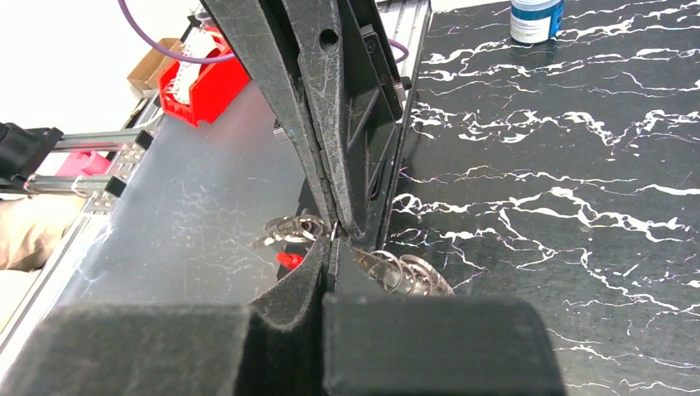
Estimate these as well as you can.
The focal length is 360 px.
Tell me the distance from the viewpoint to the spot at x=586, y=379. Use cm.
29.2 centimetres
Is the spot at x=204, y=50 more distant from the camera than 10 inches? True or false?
true
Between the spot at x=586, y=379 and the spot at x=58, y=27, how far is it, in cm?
256.4 centimetres
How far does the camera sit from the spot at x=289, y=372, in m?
0.055 metres
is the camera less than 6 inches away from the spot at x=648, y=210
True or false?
false
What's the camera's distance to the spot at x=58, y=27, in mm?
1877 millimetres
